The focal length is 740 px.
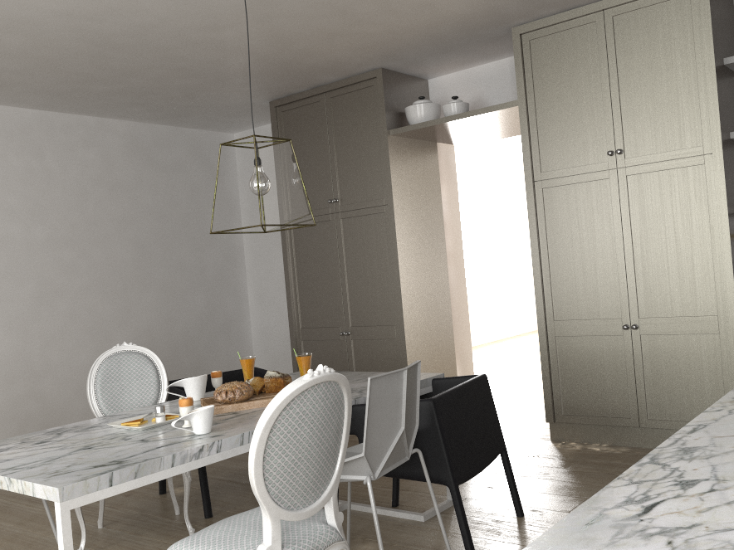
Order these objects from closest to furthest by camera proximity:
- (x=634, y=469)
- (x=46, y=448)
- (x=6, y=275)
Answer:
(x=634, y=469) → (x=46, y=448) → (x=6, y=275)

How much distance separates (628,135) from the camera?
150 inches

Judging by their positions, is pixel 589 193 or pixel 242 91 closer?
pixel 589 193

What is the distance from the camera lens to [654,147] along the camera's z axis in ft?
12.3

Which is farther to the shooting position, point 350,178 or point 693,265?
point 350,178

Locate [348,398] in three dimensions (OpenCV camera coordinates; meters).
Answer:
(-0.05, 0.34, 2.01)

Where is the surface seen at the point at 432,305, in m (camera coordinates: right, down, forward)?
(0.45, 0.21, 5.03)

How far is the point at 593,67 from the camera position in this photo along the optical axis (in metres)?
3.92

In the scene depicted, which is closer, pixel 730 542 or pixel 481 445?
pixel 730 542

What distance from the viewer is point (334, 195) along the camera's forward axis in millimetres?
5110

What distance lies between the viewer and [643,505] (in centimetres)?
94

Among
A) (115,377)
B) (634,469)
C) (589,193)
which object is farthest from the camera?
(589,193)

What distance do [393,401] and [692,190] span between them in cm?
218

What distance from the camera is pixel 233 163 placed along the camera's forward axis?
254 inches

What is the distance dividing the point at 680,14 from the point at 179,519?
3425mm

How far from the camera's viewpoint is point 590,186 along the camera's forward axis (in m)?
3.96

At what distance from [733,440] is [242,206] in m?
5.59

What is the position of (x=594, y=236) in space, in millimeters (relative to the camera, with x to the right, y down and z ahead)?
(1235, -207, 3963)

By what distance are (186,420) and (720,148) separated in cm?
277

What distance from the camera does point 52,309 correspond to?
16.8 feet

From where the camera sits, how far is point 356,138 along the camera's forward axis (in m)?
4.97

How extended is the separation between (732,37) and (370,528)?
3.10 meters

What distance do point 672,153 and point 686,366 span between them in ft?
3.54
